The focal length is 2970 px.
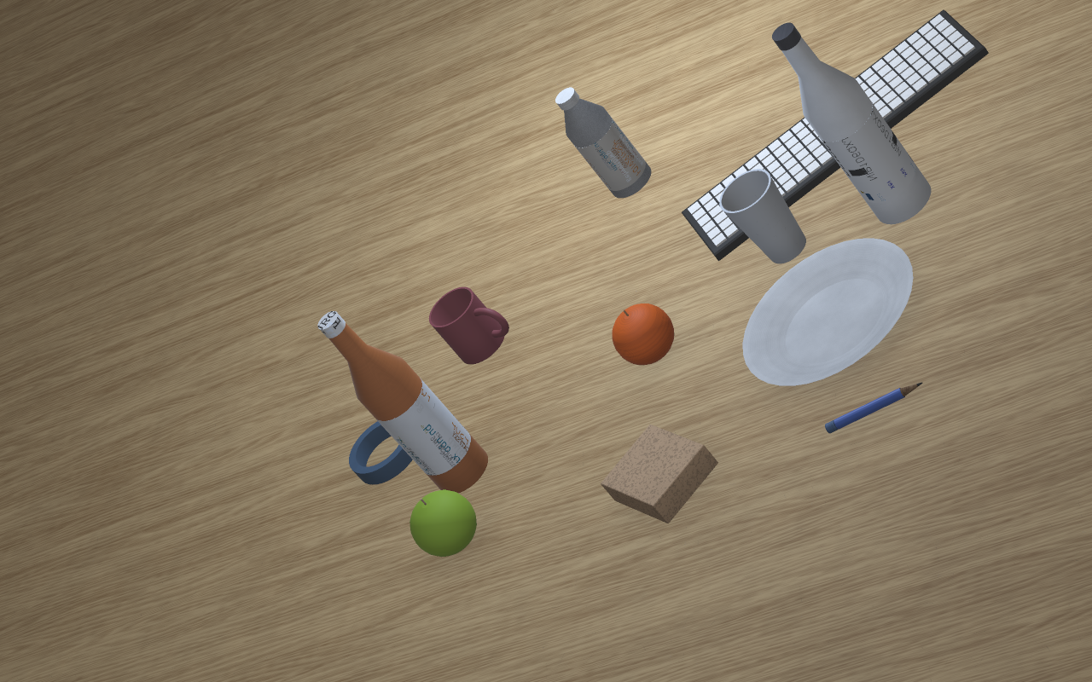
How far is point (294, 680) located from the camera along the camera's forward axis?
372.7 cm

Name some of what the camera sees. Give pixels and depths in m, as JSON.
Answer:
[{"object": "box", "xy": [659, 473], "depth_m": 3.532}, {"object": "cup", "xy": [763, 215], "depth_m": 3.676}]

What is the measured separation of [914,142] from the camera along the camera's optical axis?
375.1 cm

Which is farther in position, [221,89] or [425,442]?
[221,89]

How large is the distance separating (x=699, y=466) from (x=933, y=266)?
0.371 metres

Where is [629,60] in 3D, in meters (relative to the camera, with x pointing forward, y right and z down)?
(4.277, 0.120, -0.404)

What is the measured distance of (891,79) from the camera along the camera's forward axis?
12.605ft

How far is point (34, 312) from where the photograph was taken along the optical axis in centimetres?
479.4

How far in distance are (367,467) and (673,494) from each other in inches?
21.87

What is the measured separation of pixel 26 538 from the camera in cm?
433.2

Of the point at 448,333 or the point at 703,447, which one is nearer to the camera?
the point at 703,447

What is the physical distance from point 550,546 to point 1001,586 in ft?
2.222

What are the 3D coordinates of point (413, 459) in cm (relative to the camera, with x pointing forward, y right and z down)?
(378.2, -16.9, 15.1)

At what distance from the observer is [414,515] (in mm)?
3689

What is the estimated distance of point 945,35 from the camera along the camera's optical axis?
3840 mm

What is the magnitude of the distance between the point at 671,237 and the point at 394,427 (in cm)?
47.1

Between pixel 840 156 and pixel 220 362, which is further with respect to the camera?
pixel 220 362

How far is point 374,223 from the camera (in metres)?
4.374
